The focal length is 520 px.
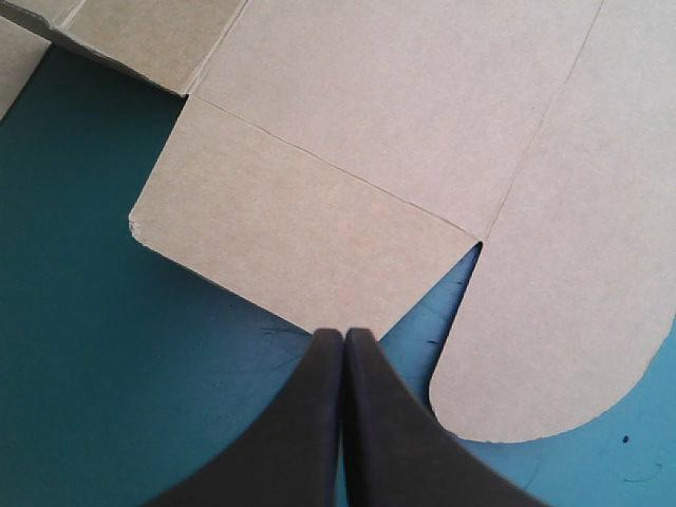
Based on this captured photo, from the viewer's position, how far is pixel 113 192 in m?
0.303

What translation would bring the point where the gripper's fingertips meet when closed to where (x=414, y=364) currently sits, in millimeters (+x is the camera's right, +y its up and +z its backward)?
(39, -39, -152)

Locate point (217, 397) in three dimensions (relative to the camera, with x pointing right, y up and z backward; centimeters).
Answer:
(-6.3, -8.9, -27.6)

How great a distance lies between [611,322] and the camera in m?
0.272

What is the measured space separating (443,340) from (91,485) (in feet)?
0.640

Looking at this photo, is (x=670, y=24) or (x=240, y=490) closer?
(x=240, y=490)

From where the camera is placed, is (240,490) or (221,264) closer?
(240,490)

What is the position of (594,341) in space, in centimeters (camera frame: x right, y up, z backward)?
(13.2, -5.8, -27.0)

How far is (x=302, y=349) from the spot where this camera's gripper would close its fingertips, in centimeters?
16.2

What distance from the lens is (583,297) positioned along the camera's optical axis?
0.901ft

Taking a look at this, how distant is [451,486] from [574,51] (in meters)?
0.300

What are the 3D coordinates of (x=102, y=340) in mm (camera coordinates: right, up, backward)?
(-126, -60, -284)

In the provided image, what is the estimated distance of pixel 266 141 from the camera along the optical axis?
282 millimetres

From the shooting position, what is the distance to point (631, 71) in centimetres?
29.8

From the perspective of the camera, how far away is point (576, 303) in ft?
0.899

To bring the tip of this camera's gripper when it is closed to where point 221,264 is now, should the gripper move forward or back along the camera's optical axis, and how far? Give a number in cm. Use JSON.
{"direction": "forward", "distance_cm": 13.9}

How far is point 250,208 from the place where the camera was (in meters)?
0.272

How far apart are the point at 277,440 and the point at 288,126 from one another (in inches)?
8.98

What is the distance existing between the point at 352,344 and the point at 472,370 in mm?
180

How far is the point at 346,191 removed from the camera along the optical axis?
275 mm

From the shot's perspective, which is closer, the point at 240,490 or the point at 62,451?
the point at 240,490

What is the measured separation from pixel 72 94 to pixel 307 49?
146 mm

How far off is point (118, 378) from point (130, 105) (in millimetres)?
158

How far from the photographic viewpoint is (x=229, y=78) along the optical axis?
0.963 feet

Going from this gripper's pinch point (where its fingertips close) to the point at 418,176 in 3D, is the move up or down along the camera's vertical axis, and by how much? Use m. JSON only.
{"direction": "up", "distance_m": 0.060}
